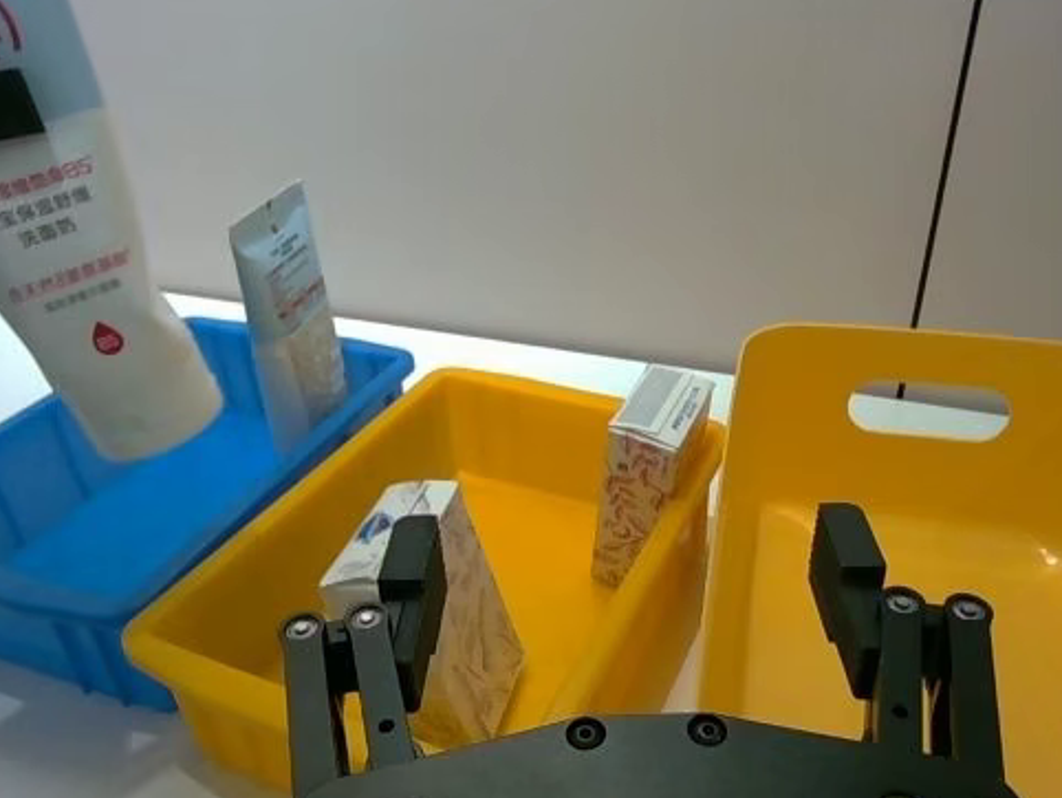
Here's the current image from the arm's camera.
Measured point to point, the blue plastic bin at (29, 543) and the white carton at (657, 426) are 36.1 cm apart.
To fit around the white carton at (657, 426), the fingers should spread 3.4 cm.
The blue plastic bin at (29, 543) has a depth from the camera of 48.0 cm.
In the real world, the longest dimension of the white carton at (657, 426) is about 10.2 cm.
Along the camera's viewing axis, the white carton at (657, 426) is 38.9 cm out.
